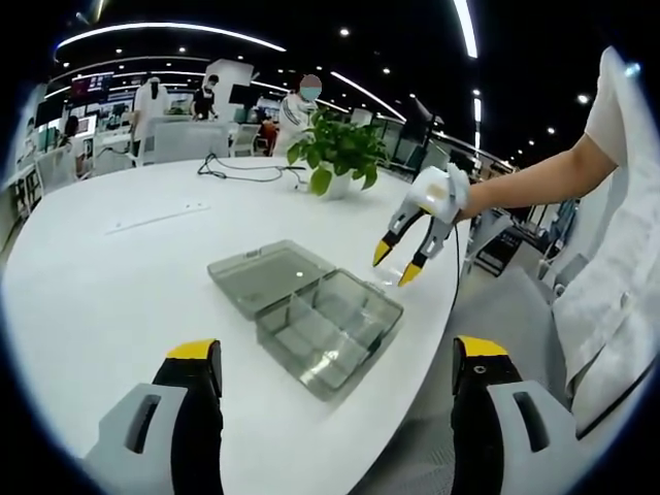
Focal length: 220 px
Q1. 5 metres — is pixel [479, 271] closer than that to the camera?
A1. yes

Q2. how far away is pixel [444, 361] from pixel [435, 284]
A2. around 20.9 centimetres

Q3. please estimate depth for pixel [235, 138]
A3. around 235.6 centimetres

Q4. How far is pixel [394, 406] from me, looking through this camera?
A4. around 19.1 centimetres

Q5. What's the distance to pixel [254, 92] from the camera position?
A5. around 291.5 centimetres

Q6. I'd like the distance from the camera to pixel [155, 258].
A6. around 27.7 centimetres

